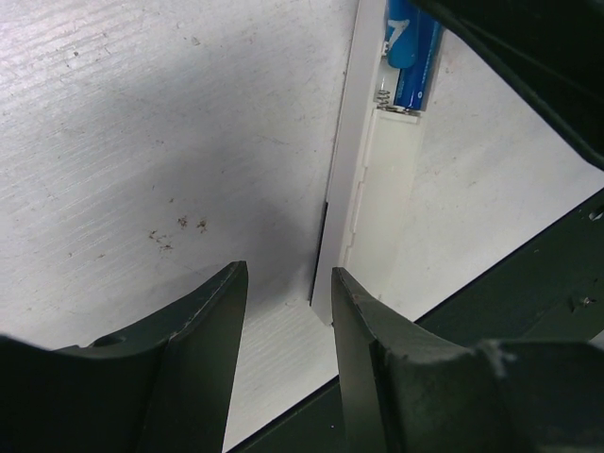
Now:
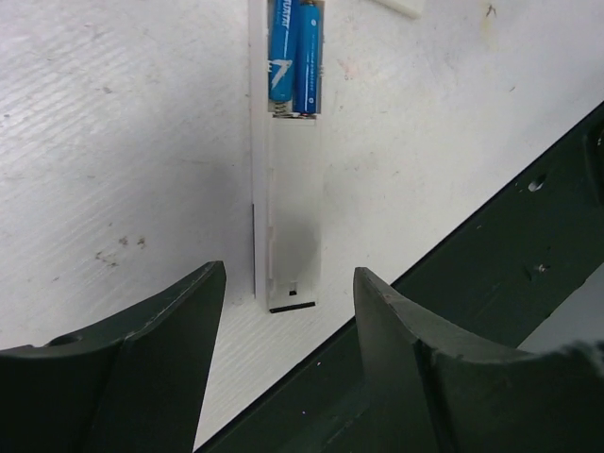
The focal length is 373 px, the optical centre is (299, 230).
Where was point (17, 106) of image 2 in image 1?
[89, 43]
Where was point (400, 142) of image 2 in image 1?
[484, 150]
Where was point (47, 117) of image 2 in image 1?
[122, 63]
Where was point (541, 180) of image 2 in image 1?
[600, 211]
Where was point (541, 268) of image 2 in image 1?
[586, 301]
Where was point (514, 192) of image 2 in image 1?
[576, 219]
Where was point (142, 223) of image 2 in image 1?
[207, 203]
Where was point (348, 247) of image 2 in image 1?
[411, 257]
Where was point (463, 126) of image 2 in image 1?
[546, 143]
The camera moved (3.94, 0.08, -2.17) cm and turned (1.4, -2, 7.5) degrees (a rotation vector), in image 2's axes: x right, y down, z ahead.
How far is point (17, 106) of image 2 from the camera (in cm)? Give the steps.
Same point in image 1: (89, 43)
Lens distortion: small
Without the rotation = (89, 43) rotated by (-1.4, 2, -7.5) degrees = (87, 85)
Shift in x = 87 - 17 = 70 px
Pixels from centre = 87 - 299 = -212 px
Depth = (focal length * move right - pixels from centre * move ahead) / shift = (373 * 3.94 - (-212) * (-2.17)) / 70 = (1469.62 - 460.04) / 70 = 1009.58 / 70 = 14.4 cm
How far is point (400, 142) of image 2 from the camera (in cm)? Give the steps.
Same point in image 1: (484, 150)
Lens distortion: small
Without the rotation = (484, 150) rotated by (-1.4, 2, -7.5) degrees = (488, 134)
Shift in x = 488 - 400 = 88 px
Pixels from centre = 488 - 299 = 189 px
Depth = (focal length * move right - pixels from centre * move ahead) / shift = (373 * 3.94 - 189 * (-2.17)) / 88 = (1469.62 - (-410.13)) / 88 = 1879.75 / 88 = 21.4 cm
